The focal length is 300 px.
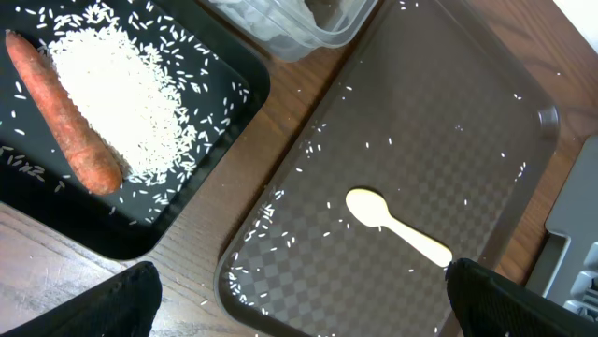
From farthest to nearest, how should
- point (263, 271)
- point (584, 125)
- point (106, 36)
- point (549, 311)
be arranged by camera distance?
point (584, 125) → point (263, 271) → point (106, 36) → point (549, 311)

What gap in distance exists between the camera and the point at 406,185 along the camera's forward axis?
33.9 centimetres

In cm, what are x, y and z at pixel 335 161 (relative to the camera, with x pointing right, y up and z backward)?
(3.5, 0.8, -30.9)

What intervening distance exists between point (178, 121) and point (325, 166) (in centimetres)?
14.2

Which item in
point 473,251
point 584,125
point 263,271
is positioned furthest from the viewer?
point 584,125

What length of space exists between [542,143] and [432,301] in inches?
10.12

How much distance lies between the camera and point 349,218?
31.8 cm

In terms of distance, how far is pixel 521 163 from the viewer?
39.5 cm

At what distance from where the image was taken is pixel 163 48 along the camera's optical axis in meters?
0.252

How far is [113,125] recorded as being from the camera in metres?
0.242

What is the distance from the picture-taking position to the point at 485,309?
7.8 centimetres

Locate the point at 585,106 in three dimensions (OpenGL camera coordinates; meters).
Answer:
(0.410, 0.091, -0.433)

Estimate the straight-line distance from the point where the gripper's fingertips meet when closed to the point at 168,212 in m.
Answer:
0.198

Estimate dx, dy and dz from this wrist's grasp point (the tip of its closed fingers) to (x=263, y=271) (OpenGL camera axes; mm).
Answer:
(-36, -65, -197)

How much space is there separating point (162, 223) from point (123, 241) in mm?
31

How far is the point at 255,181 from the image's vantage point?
28.7 centimetres

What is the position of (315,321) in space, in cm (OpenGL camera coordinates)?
(1.4, -15.8, -31.3)

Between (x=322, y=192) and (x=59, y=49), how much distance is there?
0.249 metres

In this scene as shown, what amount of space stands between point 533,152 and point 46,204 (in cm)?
53.3

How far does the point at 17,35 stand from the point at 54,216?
13.2 cm

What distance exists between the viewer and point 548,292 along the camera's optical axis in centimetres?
37.8

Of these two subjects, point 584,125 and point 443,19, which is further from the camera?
point 584,125

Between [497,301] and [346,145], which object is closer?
[497,301]

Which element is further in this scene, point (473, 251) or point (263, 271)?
point (473, 251)

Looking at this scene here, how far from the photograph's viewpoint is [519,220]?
0.386 meters

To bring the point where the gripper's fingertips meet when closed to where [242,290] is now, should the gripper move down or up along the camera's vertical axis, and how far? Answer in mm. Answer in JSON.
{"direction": "down", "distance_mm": 81}

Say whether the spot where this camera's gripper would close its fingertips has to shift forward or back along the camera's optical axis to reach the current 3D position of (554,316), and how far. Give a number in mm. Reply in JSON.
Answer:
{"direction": "back", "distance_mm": 36}
